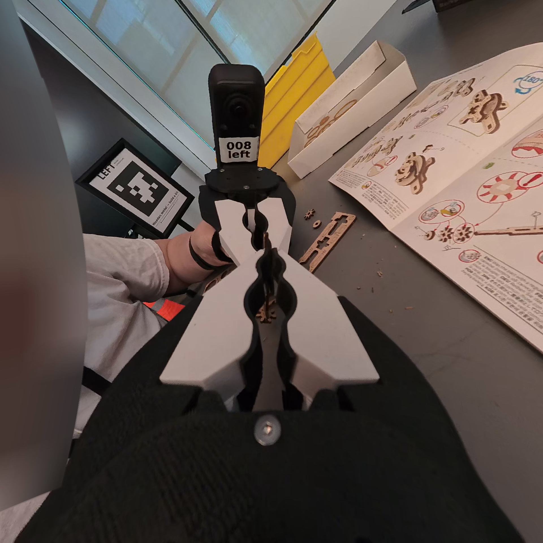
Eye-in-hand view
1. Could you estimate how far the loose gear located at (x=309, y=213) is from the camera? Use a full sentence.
The loose gear located at (x=309, y=213) appears at a camera distance of 27.8 cm.
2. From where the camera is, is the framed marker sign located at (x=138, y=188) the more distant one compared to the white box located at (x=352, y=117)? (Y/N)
Y
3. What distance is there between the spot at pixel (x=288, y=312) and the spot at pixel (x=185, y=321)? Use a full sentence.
distance from the spot at pixel (x=288, y=312) to the spot at pixel (x=185, y=321) is roughly 4.5 cm
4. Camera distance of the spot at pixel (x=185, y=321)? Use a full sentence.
Measured from the camera, the spot at pixel (x=185, y=321) is 8.3 cm away.
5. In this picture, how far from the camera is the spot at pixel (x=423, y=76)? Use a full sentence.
In this image, the depth of the spot at pixel (x=423, y=76) is roughly 26.4 cm.
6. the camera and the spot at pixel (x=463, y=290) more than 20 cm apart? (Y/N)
N
